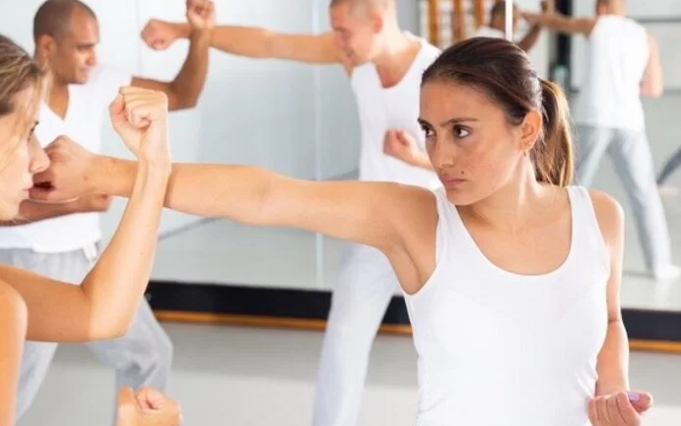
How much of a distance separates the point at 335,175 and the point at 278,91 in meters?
0.47

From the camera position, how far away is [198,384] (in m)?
4.53

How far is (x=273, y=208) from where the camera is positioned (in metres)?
1.79

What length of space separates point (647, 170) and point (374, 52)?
1.70m

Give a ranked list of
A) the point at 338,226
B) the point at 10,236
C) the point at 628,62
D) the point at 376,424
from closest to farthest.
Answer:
the point at 338,226 < the point at 10,236 < the point at 376,424 < the point at 628,62

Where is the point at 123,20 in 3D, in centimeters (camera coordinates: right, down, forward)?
(-96, -85, 531)

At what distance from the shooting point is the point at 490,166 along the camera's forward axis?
1895 millimetres

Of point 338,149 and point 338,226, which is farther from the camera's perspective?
point 338,149

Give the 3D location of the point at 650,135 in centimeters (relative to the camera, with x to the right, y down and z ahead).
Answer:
(129, -32, 501)

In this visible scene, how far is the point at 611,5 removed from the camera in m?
4.87

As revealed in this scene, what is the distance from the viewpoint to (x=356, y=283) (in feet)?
11.5

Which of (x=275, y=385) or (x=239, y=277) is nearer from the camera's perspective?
(x=275, y=385)

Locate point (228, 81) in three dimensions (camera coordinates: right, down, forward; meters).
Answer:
(-0.50, -0.59, 5.39)

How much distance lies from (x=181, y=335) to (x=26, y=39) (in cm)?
145

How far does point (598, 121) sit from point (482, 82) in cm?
327

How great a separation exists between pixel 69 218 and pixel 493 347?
1.82 meters

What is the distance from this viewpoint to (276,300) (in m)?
5.37

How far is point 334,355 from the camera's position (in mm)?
3445

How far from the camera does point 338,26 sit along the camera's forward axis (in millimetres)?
3951

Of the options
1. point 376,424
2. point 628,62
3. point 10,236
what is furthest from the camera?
point 628,62

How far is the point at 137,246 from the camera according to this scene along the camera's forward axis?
157 centimetres

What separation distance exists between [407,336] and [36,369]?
7.69 ft

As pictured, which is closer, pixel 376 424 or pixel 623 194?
pixel 376 424
